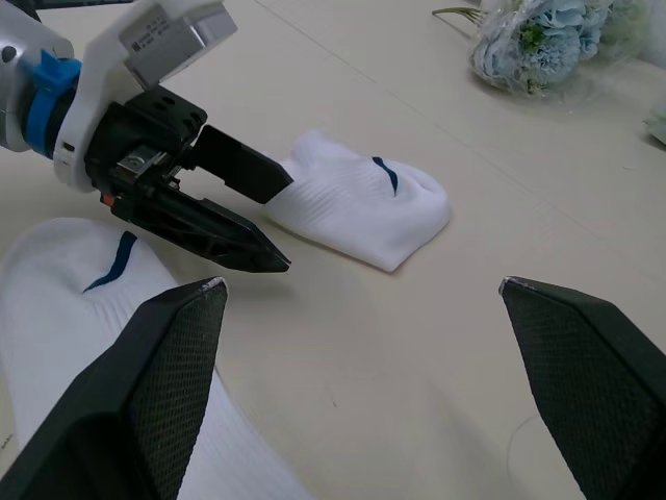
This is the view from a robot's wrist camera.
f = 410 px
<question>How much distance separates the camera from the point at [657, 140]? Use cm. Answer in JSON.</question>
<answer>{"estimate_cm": 39.4}</answer>
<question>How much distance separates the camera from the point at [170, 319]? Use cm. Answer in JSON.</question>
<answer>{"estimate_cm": 7.2}</answer>
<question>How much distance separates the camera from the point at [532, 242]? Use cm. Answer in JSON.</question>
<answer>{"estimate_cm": 26.9}</answer>
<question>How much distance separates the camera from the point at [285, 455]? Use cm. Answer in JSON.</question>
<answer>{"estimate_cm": 16.1}</answer>
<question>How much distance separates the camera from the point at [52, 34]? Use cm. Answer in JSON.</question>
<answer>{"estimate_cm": 18.7}</answer>
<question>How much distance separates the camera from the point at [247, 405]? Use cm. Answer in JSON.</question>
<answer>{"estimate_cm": 17.4}</answer>
